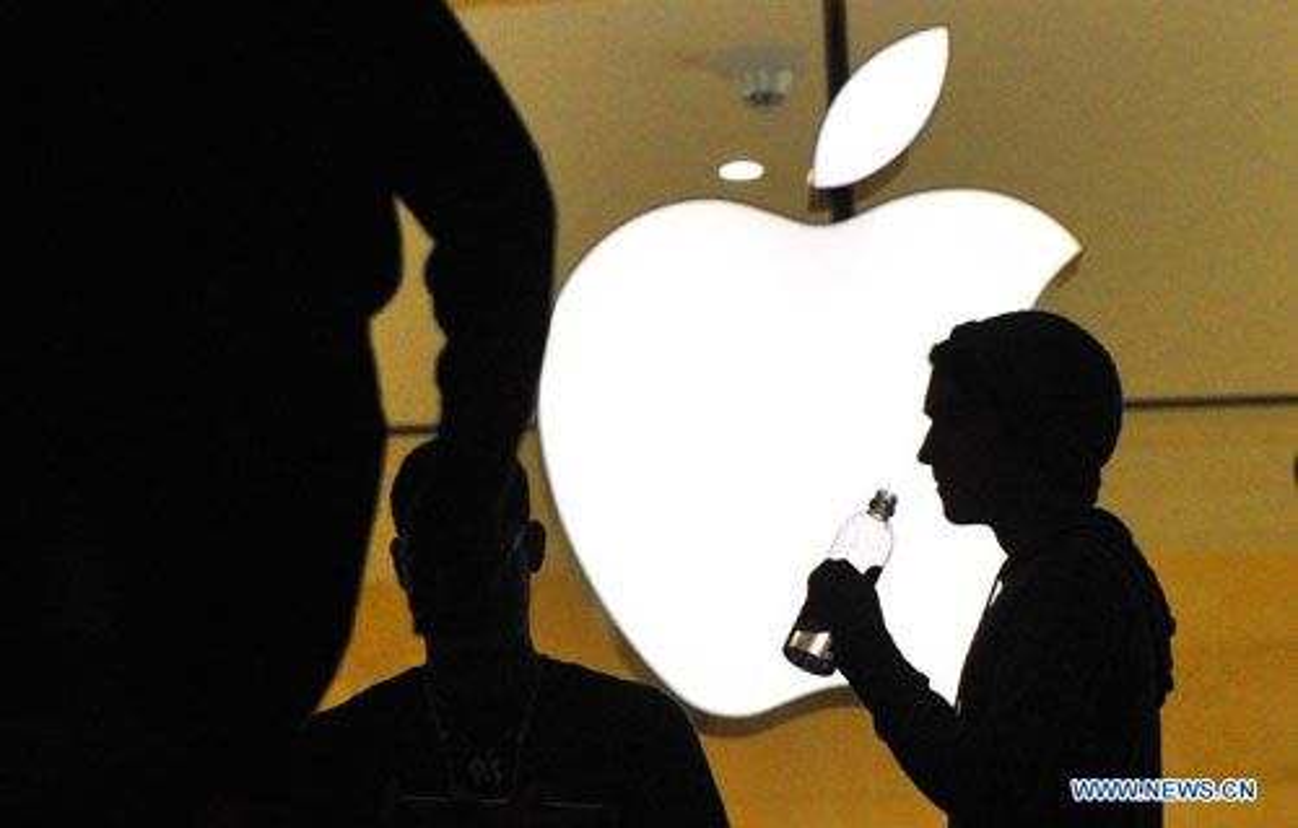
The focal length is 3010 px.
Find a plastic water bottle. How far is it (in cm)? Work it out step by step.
Location: (855, 551)
Edges: (798, 665), (889, 491)
Apparent span = √((889 - 798)² + (665 - 491)²) = 196 px
Real span ≈ 20.5 cm
Depth = focal length × real span / apparent span = 3010 × 20.5 / 196 = 314.8 cm
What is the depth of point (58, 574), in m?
1.688
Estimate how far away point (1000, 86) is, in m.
4.857
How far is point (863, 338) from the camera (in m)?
4.420
